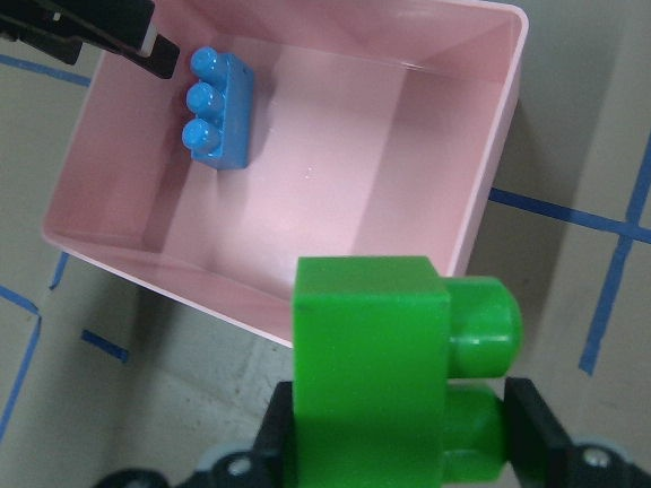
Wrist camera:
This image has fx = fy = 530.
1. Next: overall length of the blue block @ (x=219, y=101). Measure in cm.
10 centimeters
